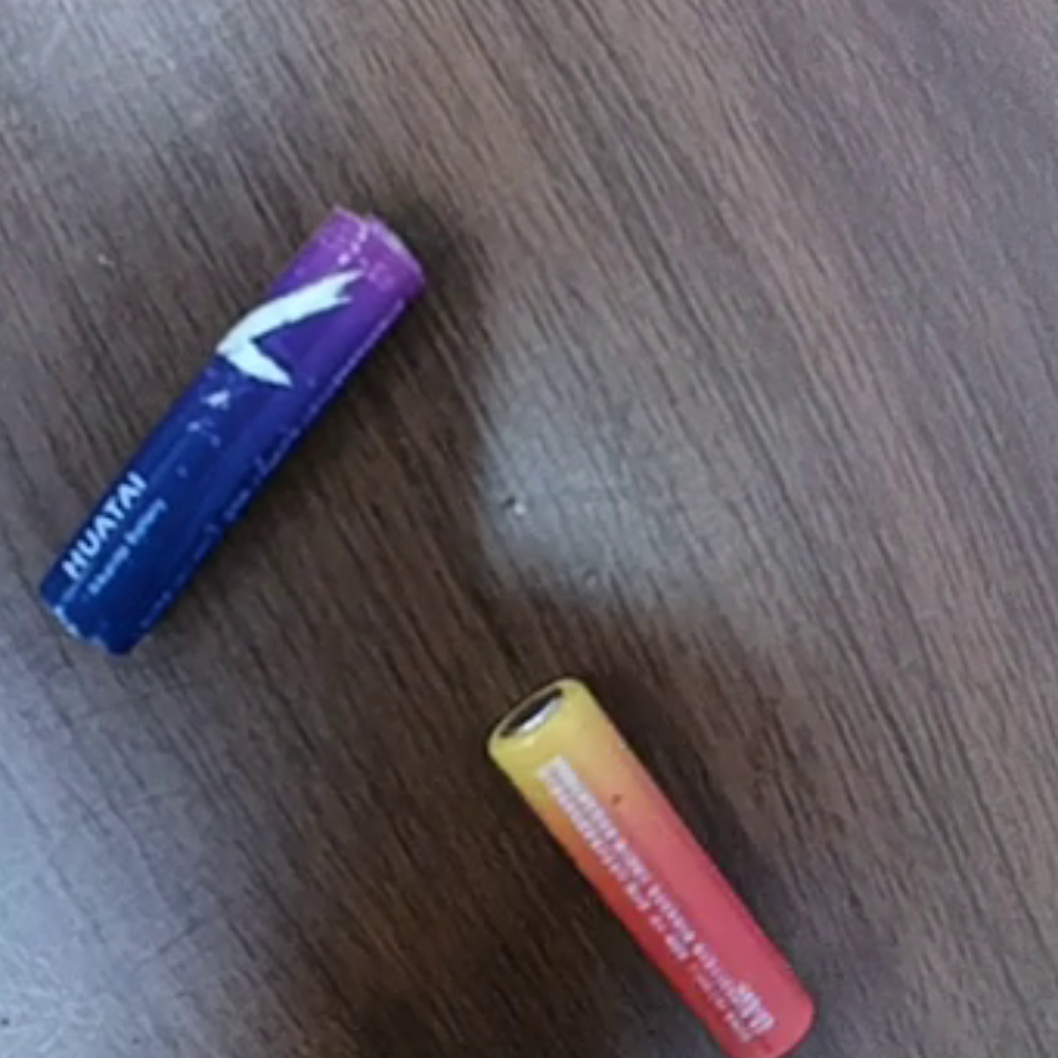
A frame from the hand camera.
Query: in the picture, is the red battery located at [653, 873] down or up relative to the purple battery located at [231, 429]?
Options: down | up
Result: down
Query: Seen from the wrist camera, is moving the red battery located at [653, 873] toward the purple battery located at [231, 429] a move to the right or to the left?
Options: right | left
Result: left
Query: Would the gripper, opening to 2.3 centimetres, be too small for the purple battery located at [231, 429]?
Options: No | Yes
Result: No
